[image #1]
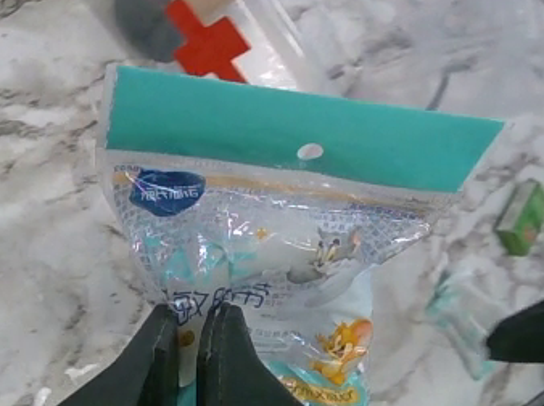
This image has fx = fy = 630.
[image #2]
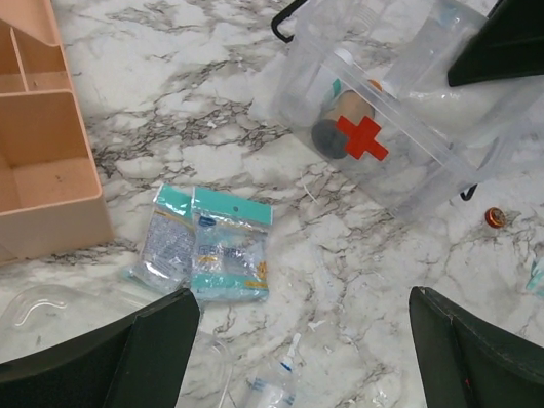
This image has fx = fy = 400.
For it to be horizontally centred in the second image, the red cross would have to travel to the left.
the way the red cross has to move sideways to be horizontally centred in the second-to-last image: right.
